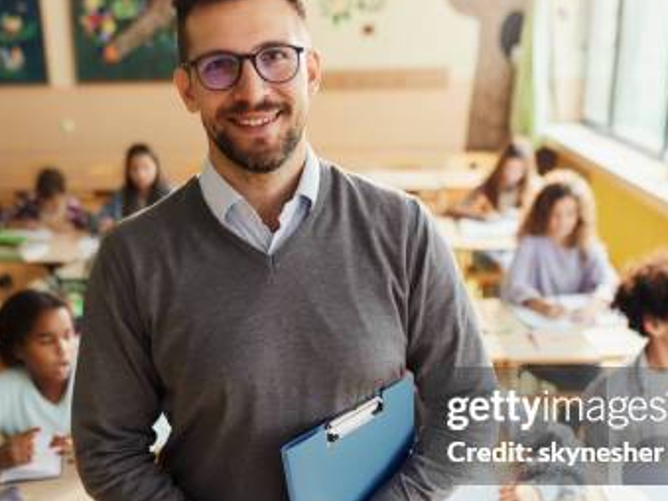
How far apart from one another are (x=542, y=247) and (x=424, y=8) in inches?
145

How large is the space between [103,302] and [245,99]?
34cm

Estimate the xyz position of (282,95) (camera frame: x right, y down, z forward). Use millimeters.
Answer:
(-67, -200, 1062)

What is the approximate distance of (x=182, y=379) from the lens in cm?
111

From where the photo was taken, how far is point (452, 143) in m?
7.21

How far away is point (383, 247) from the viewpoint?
1179 mm

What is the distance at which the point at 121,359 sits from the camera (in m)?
1.12

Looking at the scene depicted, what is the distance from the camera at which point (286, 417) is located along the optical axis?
112 centimetres

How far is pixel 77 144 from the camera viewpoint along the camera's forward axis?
7010 millimetres

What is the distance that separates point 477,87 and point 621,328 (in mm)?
4105

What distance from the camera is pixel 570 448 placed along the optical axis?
7.22 feet

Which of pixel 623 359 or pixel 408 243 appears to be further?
pixel 623 359

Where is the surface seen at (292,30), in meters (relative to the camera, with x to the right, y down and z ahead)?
(-0.05, -0.29, 1.08)

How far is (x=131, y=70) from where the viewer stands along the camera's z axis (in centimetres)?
685

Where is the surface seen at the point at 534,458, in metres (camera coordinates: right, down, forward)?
(0.53, 0.55, 2.15)

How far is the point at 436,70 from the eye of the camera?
275 inches

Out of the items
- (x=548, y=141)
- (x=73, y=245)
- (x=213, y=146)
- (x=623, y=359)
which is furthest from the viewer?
(x=548, y=141)

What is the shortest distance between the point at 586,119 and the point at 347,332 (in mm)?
6450

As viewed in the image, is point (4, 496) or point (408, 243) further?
point (4, 496)

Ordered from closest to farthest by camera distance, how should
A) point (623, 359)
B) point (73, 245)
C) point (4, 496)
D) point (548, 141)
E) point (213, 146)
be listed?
1. point (213, 146)
2. point (4, 496)
3. point (623, 359)
4. point (73, 245)
5. point (548, 141)

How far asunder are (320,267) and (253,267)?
94 mm

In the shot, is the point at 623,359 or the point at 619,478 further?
the point at 623,359

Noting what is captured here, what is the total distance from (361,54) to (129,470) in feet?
20.2
